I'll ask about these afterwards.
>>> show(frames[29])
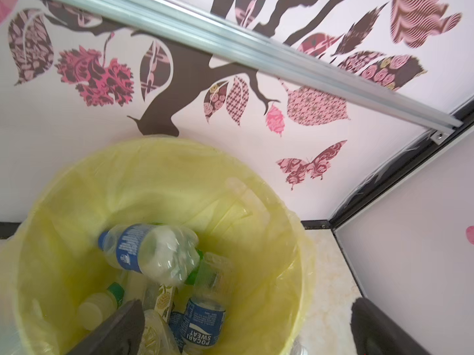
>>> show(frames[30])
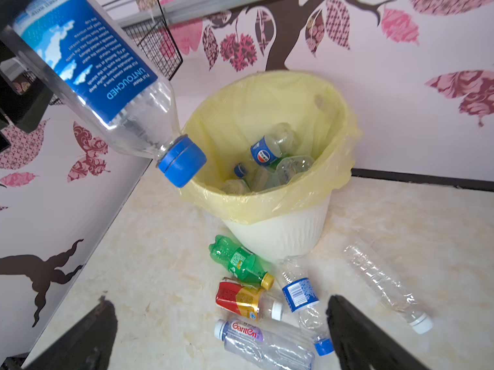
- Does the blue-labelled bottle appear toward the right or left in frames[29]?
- Left
